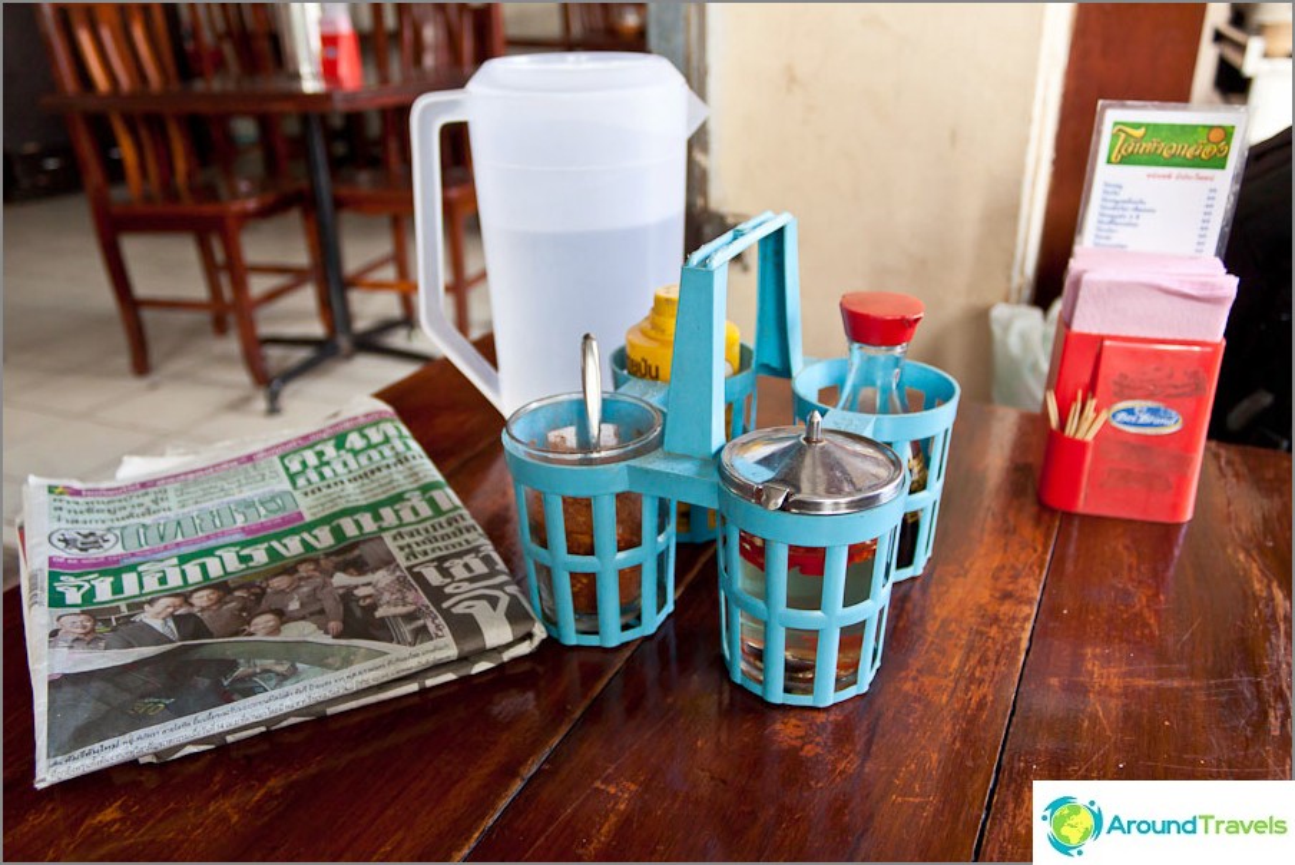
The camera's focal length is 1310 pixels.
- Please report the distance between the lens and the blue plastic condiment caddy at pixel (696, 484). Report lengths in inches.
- Somewhere near 25.2 inches.
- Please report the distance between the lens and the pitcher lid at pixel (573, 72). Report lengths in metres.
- Roughly 0.815 metres from the viewpoint.
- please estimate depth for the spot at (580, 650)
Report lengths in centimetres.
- Roughly 69.2 centimetres.
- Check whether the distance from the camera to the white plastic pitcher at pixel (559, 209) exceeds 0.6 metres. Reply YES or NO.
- YES
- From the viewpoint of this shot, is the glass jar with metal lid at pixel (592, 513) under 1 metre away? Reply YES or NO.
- YES
